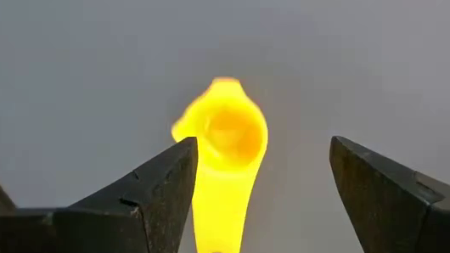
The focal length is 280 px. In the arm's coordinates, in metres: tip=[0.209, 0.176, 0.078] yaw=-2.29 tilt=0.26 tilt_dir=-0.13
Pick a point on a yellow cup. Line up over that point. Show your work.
Yellow cup: at (222, 144)
Spot straight below the gripper: (280, 114)
Gap right in the picture ≈ -0.037 m
Gap up in the picture ≈ -0.018 m
Picture right, in the arm's axes = (cos(yaw), sin(yaw)) = (cos(-2.29), sin(-2.29)) = (-0.659, -0.752)
Picture up, in the arm's axes = (-sin(yaw), cos(yaw)) = (0.752, -0.659)
Move = gap right × picture right + gap up × picture up = -0.037 × (-0.659, -0.752) + (-0.018) × (0.752, -0.659) = (0.011, 0.040) m
Target = tip + move = (0.209, 0.176) + (0.011, 0.040) = (0.220, 0.216) m
Length of the move = √(0.011² + 0.040²) = 0.041 m
Lined up already (within 0.02 m)? 0.041 ≥ 0.02, so no
